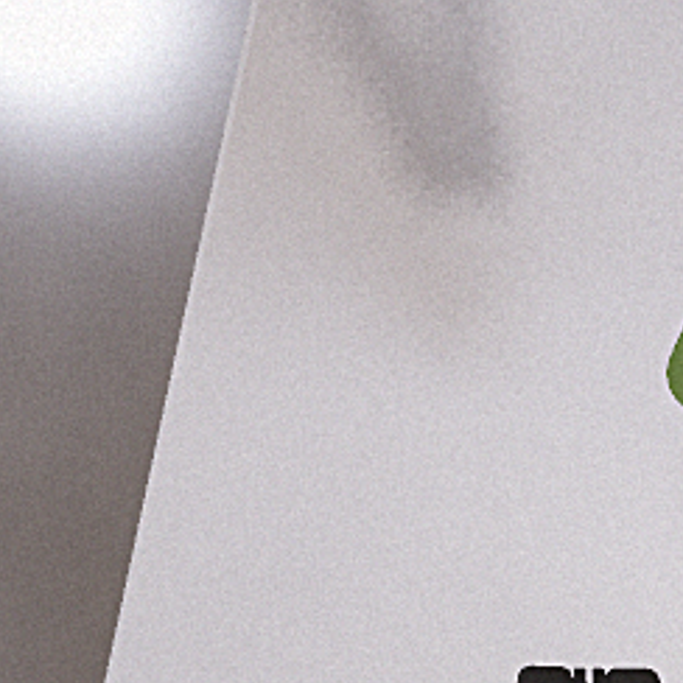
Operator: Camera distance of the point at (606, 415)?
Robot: The camera is 9.2 in from the point at (606, 415).
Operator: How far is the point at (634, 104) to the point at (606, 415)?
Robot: ~2.8 in
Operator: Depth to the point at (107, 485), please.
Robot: Maybe 37.6 in.
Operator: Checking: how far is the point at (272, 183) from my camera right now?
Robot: 9.4 in, roughly.
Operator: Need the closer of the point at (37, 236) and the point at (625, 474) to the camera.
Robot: The closer one is the point at (625, 474).
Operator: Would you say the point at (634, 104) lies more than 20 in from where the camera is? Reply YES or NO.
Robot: NO
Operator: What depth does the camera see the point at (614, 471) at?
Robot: About 9.3 in from the camera.
